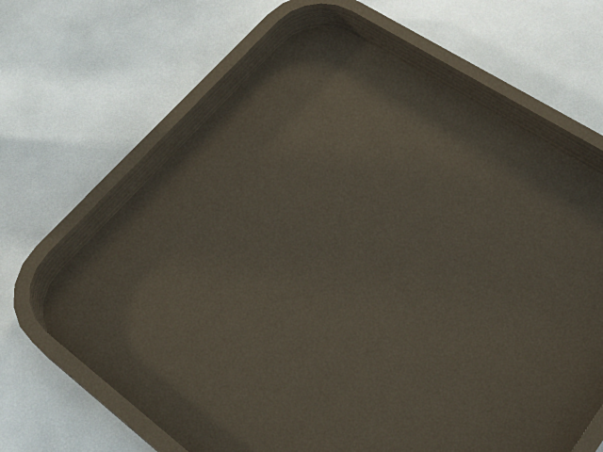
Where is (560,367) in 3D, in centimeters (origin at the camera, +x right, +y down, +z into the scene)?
(10.9, 6.0, 37.8)

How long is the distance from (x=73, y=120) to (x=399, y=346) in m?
0.207

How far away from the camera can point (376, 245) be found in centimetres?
41.2

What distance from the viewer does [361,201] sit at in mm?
423

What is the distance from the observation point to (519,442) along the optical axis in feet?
1.197

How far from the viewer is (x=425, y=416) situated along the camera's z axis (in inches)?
14.68

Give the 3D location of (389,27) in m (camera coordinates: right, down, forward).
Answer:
(0.044, -0.099, 0.447)

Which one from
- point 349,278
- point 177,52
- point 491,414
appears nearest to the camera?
point 491,414

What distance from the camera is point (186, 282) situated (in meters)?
0.411

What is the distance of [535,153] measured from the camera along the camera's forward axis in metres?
0.427

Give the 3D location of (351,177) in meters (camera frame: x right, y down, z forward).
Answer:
(0.024, -0.023, 0.429)

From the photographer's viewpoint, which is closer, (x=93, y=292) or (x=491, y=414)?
(x=491, y=414)

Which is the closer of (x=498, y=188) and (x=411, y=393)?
(x=411, y=393)

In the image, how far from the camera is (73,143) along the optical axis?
0.456 metres

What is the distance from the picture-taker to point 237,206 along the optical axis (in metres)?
0.427

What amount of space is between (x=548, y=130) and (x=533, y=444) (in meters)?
0.147

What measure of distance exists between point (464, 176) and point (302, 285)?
3.70 inches

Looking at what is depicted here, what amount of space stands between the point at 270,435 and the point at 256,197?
0.116 meters

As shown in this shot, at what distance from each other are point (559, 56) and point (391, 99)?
0.294 ft

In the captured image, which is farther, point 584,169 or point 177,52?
point 177,52

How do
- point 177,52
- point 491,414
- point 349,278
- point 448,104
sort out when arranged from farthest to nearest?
point 177,52 → point 448,104 → point 349,278 → point 491,414

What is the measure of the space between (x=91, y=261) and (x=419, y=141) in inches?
6.59

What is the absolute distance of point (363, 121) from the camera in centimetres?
44.4
